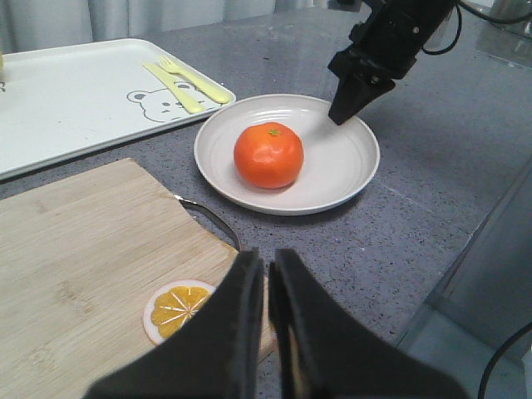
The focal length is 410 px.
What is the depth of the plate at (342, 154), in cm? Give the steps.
Real size ≈ 20.1 cm
Opposite edges: (194, 154), (379, 154)
Apparent size = 379 - 194 = 185 px
Distance = focal length · real size / apparent size = 410 · 20.1 / 185 = 44.5 cm
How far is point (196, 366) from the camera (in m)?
0.063
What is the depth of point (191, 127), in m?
0.514
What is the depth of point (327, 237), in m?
0.388
